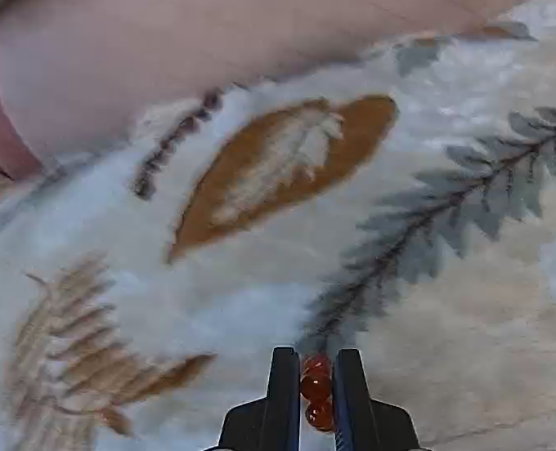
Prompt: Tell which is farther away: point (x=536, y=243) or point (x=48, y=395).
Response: point (x=48, y=395)

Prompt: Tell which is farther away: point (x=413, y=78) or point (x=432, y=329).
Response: point (x=413, y=78)

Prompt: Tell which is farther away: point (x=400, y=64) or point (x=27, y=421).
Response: point (x=400, y=64)

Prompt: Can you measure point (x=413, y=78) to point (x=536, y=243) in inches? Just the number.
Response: 6.8

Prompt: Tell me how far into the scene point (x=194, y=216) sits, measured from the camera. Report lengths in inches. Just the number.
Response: 12.1

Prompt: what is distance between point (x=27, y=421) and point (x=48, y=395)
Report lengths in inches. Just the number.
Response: 0.9

